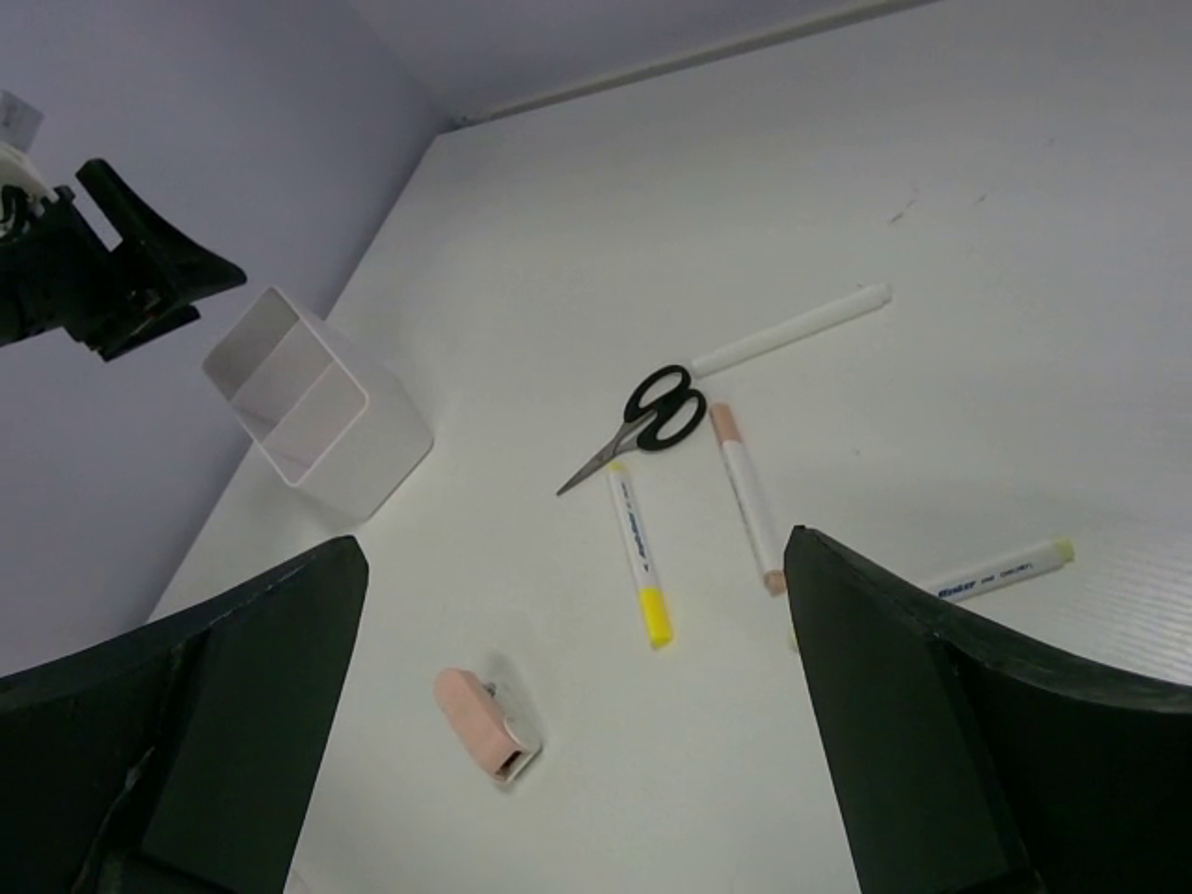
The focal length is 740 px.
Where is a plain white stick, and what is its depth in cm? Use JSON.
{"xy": [870, 298], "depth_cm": 40.4}
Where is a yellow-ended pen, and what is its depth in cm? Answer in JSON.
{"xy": [652, 600], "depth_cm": 39.5}
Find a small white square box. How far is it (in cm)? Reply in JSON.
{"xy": [321, 405], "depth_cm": 58.0}
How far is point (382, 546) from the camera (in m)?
0.57
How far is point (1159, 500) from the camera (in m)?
0.28
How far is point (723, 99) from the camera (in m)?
0.59
